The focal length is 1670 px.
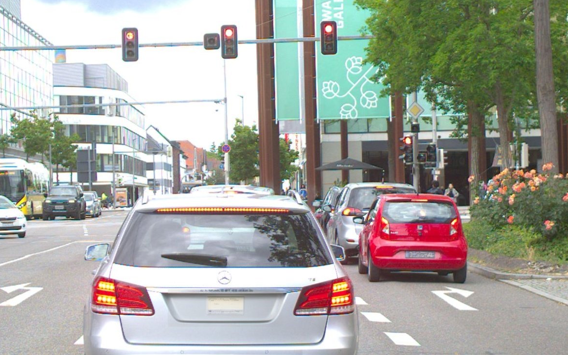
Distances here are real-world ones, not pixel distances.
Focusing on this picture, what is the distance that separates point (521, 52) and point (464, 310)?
687 inches

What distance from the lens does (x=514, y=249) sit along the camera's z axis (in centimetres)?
3232

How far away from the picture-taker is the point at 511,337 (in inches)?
677

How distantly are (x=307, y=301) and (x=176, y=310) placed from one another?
31.7 inches

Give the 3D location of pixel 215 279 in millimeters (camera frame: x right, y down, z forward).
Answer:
(-419, 623, 10206)

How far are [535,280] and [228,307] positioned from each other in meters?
17.9

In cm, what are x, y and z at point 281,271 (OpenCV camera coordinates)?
(-1, 57, 1026)

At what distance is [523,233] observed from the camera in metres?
35.3

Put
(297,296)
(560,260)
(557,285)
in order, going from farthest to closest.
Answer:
(560,260) → (557,285) → (297,296)

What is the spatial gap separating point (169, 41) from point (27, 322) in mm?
33340

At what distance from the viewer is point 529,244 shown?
33672 mm

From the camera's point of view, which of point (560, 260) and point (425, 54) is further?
point (425, 54)

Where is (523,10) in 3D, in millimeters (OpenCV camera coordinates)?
(6242, -4314, 43702)

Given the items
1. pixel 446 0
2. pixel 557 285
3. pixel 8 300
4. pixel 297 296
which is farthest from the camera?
pixel 446 0

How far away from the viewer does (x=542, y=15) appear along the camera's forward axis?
4081 centimetres

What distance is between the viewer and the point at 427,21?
40452 millimetres

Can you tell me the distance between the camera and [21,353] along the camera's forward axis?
15329 millimetres

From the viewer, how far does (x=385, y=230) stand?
90.0 ft

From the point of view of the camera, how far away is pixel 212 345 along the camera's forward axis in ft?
33.3

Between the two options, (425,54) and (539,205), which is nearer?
(539,205)

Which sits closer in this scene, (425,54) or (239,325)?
(239,325)

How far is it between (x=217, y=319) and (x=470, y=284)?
17.2m

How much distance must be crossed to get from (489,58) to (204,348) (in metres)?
28.5
